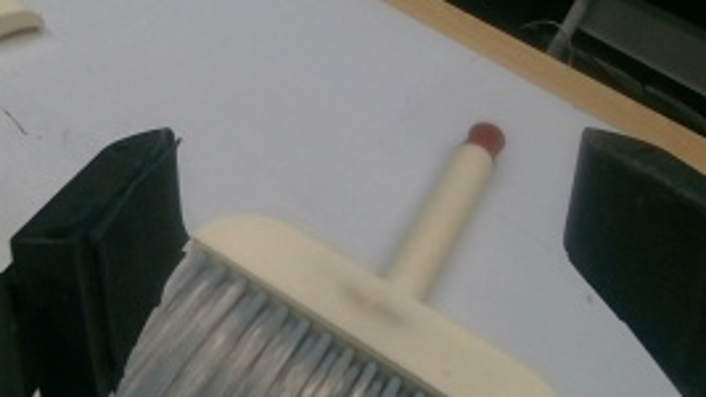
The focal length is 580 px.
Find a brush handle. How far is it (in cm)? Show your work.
Position in the image: (456, 194)
Edges: (429, 198), (469, 219)
Apparent span = √((469 - 429)² + (219 - 198)²) = 45 px
True span ≈ 2.2 cm
Distance = focal length × true span / apparent span = 580 × 2.2 / 45 = 28.4 cm
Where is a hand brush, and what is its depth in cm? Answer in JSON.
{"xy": [297, 366], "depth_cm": 20.0}
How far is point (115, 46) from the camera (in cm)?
34.2
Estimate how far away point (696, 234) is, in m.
0.07
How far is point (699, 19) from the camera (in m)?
1.41
